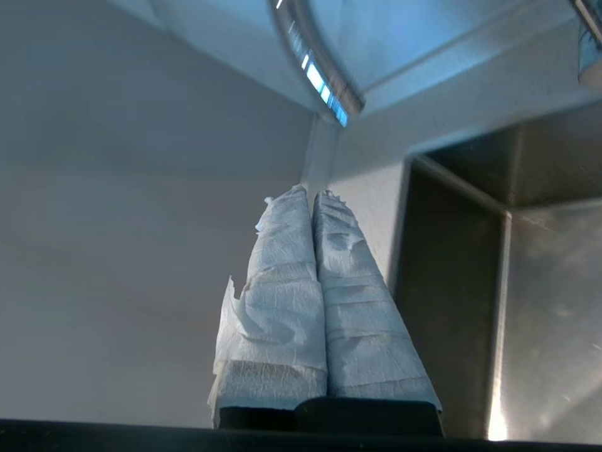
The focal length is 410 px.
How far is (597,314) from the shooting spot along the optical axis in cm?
51.1

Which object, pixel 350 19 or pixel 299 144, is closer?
pixel 350 19

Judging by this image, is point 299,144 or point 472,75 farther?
point 299,144

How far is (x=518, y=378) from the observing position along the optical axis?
55.6cm

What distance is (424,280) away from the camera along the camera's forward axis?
0.534 m

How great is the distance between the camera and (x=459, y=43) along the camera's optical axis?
49.1cm

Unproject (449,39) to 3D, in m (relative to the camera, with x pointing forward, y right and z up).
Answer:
(0.492, 0.176, 0.221)

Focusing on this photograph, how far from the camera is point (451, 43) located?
0.496 m

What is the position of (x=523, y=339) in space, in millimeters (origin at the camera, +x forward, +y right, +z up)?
(567, 299, -153)

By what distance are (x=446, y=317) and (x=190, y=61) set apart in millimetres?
516

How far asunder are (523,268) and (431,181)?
0.616ft

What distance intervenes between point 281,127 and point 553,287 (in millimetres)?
461

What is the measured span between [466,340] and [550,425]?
0.424 feet

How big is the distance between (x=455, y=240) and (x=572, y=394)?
0.225 meters

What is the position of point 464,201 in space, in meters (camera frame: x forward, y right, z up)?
(0.597, 0.232, 0.035)

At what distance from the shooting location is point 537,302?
569 millimetres

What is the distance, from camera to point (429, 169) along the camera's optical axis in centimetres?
55.9

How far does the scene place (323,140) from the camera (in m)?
0.708

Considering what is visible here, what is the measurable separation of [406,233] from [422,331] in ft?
0.412

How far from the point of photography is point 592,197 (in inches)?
21.73
